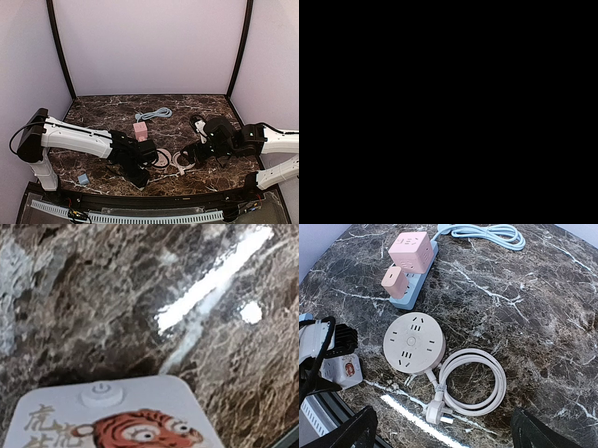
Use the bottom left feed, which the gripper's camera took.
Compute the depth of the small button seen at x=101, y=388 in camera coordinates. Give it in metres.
0.095 m
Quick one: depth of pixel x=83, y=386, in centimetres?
10.0 cm
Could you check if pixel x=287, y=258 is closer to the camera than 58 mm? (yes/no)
no
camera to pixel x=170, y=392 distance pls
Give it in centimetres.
9.4 cm
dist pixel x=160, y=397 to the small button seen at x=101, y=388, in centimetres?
1.8 cm
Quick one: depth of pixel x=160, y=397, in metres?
0.092 m
